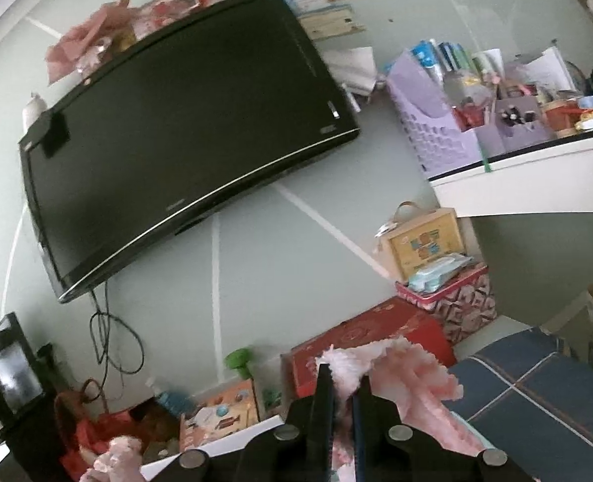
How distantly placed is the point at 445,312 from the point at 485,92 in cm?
51.9

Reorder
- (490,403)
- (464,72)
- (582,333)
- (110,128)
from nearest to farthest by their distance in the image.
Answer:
(490,403), (464,72), (110,128), (582,333)

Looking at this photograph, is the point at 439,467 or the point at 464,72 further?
the point at 464,72

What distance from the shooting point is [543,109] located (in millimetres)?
551

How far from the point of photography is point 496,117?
1.783ft

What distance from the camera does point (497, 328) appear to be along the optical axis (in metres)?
0.60

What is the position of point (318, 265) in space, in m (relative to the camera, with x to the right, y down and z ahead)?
(0.059, 0.067, 0.832)

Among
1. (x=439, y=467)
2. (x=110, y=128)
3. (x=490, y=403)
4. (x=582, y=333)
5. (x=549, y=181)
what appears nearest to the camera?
(x=439, y=467)

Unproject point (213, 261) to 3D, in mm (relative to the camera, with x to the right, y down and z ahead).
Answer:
(-231, 51, 822)

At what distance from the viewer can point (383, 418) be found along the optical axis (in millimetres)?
79

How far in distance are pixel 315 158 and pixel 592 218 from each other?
1.25 m

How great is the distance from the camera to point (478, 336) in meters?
0.61

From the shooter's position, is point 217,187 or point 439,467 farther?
point 217,187

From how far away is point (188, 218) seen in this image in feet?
2.19

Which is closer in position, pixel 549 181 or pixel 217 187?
pixel 549 181

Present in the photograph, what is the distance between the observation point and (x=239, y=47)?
0.66 m

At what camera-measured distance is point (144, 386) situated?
794mm

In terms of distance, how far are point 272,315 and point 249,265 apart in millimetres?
153

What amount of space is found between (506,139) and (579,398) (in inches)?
21.32

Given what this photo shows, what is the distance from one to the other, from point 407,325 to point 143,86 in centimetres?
87.3

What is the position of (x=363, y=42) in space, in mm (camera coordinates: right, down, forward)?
(180, -641, 804)

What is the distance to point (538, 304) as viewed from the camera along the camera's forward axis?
0.85 m

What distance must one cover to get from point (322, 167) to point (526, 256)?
2.508ft
